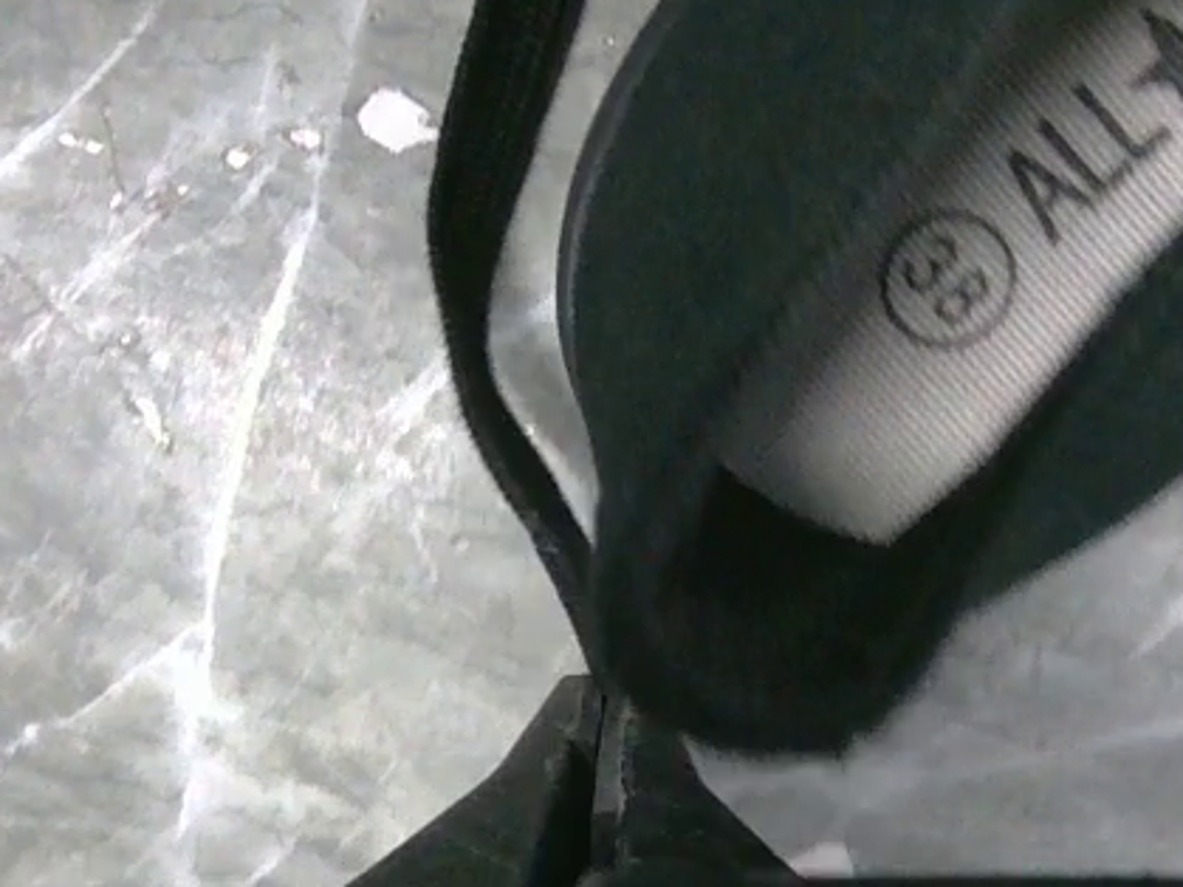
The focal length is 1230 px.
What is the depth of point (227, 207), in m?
0.138
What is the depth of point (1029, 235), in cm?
11.5
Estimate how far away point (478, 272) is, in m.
0.138
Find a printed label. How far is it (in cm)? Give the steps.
Position in the image: (1173, 83)
Opposite edges: (1001, 88), (1172, 239)
Size in pixels = sqrt((1172 - 1001)**2 + (239 - 88)**2) = 228 px
True size ~ 2.1 cm
Depth = focal length * true size / size in pixels = 1230 * 2.1 / 228 = 11.3 cm
